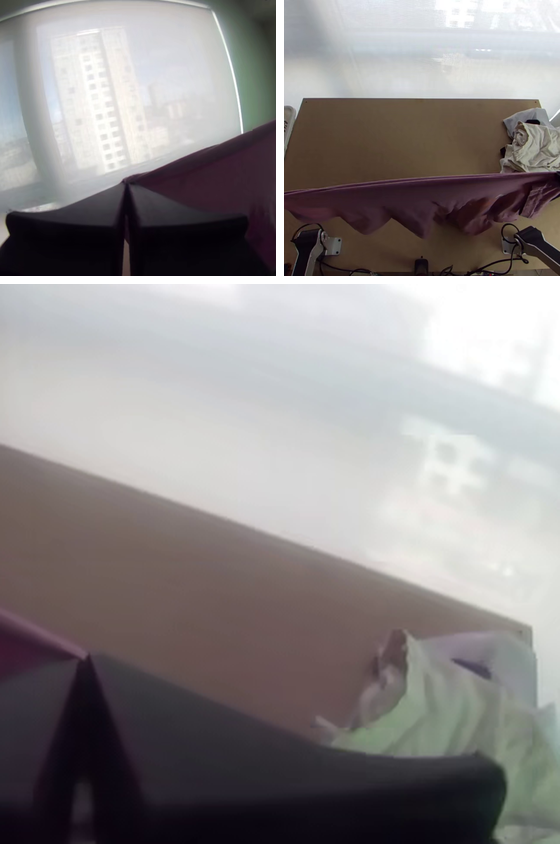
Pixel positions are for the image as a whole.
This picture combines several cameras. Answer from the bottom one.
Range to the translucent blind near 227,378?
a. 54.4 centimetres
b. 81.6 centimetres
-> b. 81.6 centimetres
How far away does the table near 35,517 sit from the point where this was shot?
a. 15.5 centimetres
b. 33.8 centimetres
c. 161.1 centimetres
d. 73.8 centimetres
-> d. 73.8 centimetres
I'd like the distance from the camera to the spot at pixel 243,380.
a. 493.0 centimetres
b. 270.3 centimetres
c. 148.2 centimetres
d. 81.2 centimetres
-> d. 81.2 centimetres
